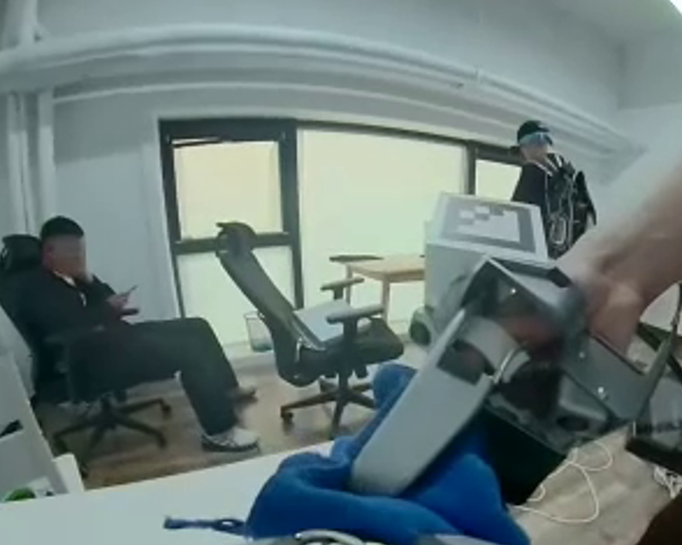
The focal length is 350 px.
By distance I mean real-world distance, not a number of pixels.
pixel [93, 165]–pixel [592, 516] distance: 3.23 meters.
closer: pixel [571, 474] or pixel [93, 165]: Pixel [571, 474].
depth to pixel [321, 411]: 1.76 meters.
